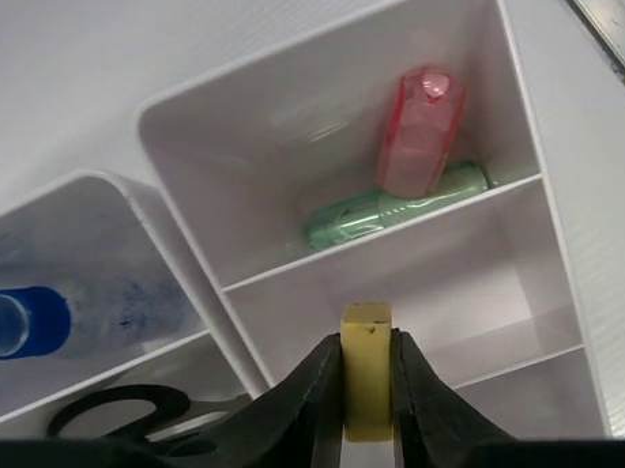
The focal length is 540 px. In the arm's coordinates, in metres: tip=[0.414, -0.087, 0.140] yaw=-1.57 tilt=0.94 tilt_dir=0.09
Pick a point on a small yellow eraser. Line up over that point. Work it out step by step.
Small yellow eraser: pixel (368, 332)
Going straight down, the gripper lands at: (367, 345)
Gap right in the image: about 0.003 m
Gap up in the image: about 0.004 m
Image right, in the arm's axes = (cos(yaw), sin(yaw)) = (cos(-1.57), sin(-1.57)) = (0.001, -1.000)
Image up, in the arm's axes = (-sin(yaw), cos(yaw)) = (1.000, 0.001)
Move = gap right * image right + gap up * image up = 0.003 * (0.001, -1.000) + 0.004 * (1.000, 0.001) = (0.004, -0.003) m
Goal = tip + move = (0.414, -0.087) + (0.004, -0.003) = (0.418, -0.090) m
Length of the move = sqrt(0.004^2 + (-0.003)^2) = 0.005 m
Lined up before moving (within 0.02 m)? 0.005 < 0.02, so yes
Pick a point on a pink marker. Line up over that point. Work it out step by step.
Pink marker: pixel (420, 129)
Going straight down, the gripper lands at: (367, 345)
Gap right in the image: about 0.014 m
Gap up in the image: about 0.068 m
Image right, in the arm's axes = (cos(yaw), sin(yaw)) = (cos(-1.57), sin(-1.57)) = (0.001, -1.000)
Image up, in the arm's axes = (-sin(yaw), cos(yaw)) = (1.000, 0.001)
Move = gap right * image right + gap up * image up = 0.014 * (0.001, -1.000) + 0.068 * (1.000, 0.001) = (0.068, -0.014) m
Goal = tip + move = (0.414, -0.087) + (0.068, -0.014) = (0.482, -0.101) m
Length of the move = sqrt(0.068^2 + (-0.014)^2) = 0.069 m
Lined up before moving (within 0.02 m)? 0.069 >= 0.02, so no
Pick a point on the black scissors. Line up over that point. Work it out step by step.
Black scissors: pixel (127, 411)
Going straight down, the gripper lands at: (367, 345)
Gap right in the image: about -0.106 m
Gap up in the image: about -0.029 m
Image right, in the arm's axes = (cos(yaw), sin(yaw)) = (cos(-1.57), sin(-1.57)) = (0.001, -1.000)
Image up, in the arm's axes = (-sin(yaw), cos(yaw)) = (1.000, 0.001)
Move = gap right * image right + gap up * image up = -0.106 * (0.001, -1.000) + (-0.029) * (1.000, 0.001) = (-0.029, 0.106) m
Goal = tip + move = (0.414, -0.087) + (-0.029, 0.106) = (0.385, 0.019) m
Length of the move = sqrt((-0.029)^2 + 0.106^2) = 0.110 m
Lined up before moving (within 0.02 m)? 0.110 >= 0.02, so no
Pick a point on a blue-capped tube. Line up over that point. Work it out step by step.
Blue-capped tube: pixel (10, 324)
Going straight down, the gripper lands at: (367, 345)
Gap right in the image: about -0.105 m
Gap up in the image: about 0.007 m
Image right, in the arm's axes = (cos(yaw), sin(yaw)) = (cos(-1.57), sin(-1.57)) = (0.001, -1.000)
Image up, in the arm's axes = (-sin(yaw), cos(yaw)) = (1.000, 0.001)
Move = gap right * image right + gap up * image up = -0.105 * (0.001, -1.000) + 0.007 * (1.000, 0.001) = (0.007, 0.105) m
Goal = tip + move = (0.414, -0.087) + (0.007, 0.105) = (0.421, 0.018) m
Length of the move = sqrt(0.007^2 + 0.105^2) = 0.105 m
Lined up before moving (within 0.02 m)? 0.105 >= 0.02, so no
